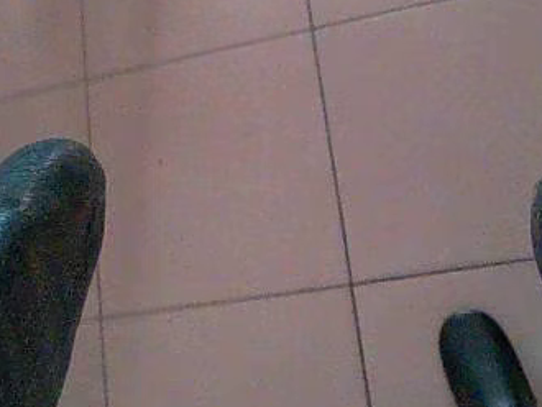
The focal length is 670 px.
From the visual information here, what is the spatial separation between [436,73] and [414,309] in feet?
0.859

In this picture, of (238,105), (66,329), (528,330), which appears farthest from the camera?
(238,105)

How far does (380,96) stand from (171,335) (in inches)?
14.41

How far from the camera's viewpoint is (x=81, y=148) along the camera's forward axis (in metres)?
0.097

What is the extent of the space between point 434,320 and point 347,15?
364mm

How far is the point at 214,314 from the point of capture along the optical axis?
77.8 cm

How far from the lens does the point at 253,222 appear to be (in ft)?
2.568

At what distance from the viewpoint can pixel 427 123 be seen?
736 mm

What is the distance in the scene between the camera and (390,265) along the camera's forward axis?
0.724 meters

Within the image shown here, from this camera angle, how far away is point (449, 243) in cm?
70.9

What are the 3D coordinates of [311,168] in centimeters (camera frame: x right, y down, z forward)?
(4.6, -4.1, 77.3)

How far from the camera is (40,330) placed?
7.6 cm

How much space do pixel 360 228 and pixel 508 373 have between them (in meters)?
0.207

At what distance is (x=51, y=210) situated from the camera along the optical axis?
0.079m

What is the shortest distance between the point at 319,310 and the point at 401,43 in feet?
1.043

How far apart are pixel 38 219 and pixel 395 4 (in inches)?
29.62

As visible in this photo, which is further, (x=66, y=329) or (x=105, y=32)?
(x=105, y=32)

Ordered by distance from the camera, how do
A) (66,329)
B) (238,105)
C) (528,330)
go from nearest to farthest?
(66,329) < (528,330) < (238,105)

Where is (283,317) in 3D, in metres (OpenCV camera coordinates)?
(0.013, 0.125, 0.754)

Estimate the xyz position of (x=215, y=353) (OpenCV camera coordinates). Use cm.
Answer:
(-6.2, 16.8, 77.2)

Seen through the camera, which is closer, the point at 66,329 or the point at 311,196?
the point at 66,329

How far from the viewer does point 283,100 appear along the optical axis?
795 millimetres
